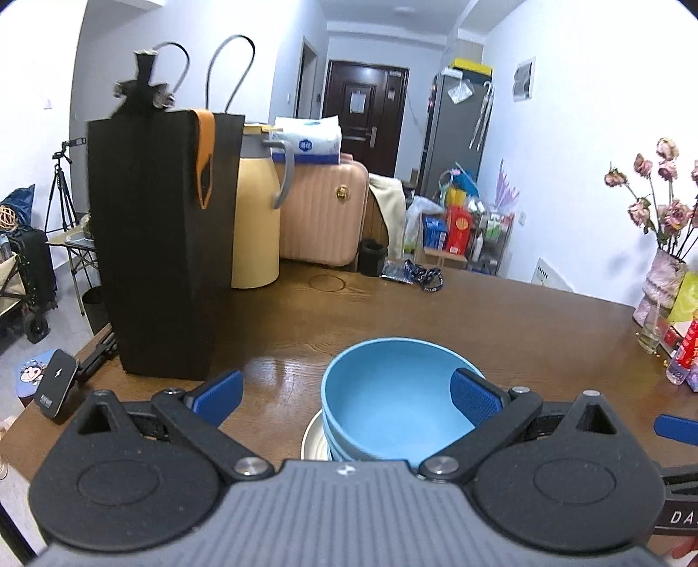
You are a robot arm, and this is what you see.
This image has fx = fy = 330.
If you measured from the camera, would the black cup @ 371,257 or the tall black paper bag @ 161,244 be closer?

The tall black paper bag

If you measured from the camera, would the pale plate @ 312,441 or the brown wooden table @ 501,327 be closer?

The pale plate

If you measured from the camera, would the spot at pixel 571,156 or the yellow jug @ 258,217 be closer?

The yellow jug @ 258,217

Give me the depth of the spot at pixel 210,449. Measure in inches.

2.4 in

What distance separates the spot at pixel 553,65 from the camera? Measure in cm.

136.5 cm

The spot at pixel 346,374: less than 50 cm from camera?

Yes

